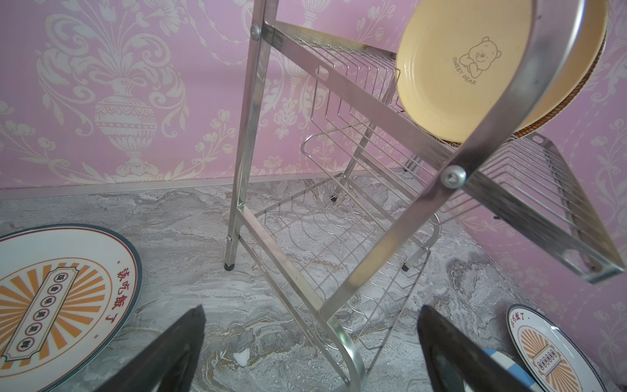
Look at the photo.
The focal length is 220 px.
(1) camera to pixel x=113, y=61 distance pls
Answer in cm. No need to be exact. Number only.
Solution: 31
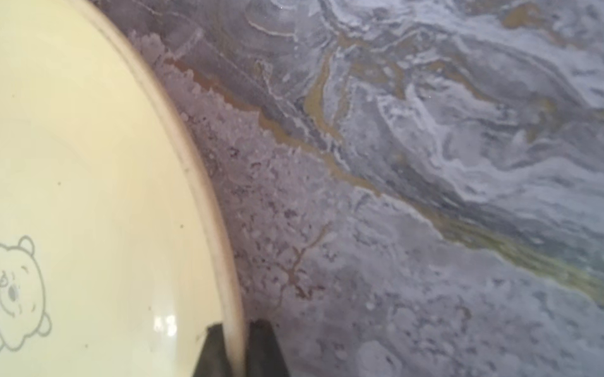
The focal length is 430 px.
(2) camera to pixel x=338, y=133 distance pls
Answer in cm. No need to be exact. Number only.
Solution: 11
